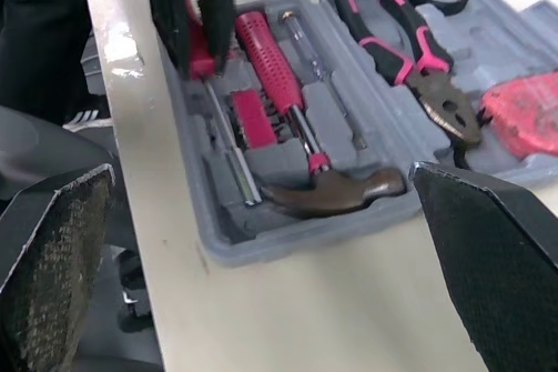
the pink ribbed handle at (273, 70) grip opening = 21 mm.
